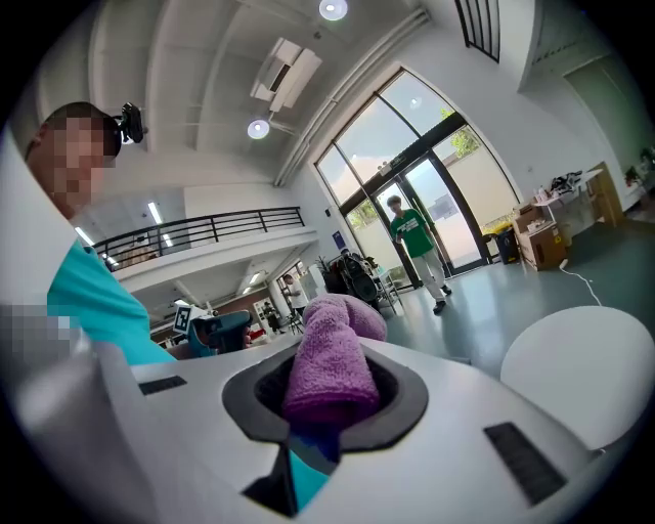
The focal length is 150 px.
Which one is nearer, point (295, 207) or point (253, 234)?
point (253, 234)

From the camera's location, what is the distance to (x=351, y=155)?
3645 mm

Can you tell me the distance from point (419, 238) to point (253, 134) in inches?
168.10

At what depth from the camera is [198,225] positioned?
2.898 meters

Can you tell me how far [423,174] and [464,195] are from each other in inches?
36.11

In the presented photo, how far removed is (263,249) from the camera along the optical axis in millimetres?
3436

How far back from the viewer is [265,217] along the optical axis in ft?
13.367

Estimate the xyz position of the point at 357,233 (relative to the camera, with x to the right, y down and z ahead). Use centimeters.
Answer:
(78.5, -65.0, 413.4)

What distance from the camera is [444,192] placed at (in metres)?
2.476

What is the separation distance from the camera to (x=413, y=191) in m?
2.883

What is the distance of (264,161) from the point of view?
178.44 inches

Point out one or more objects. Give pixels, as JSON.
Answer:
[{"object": "cloth", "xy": [333, 357]}]

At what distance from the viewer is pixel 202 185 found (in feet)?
10.574

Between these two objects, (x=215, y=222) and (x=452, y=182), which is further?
(x=215, y=222)

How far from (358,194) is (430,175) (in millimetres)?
1751

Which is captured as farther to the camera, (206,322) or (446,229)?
(446,229)

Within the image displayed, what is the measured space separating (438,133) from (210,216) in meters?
5.212

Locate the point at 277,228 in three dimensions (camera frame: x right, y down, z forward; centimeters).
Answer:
(-145.0, -82.3, 422.8)
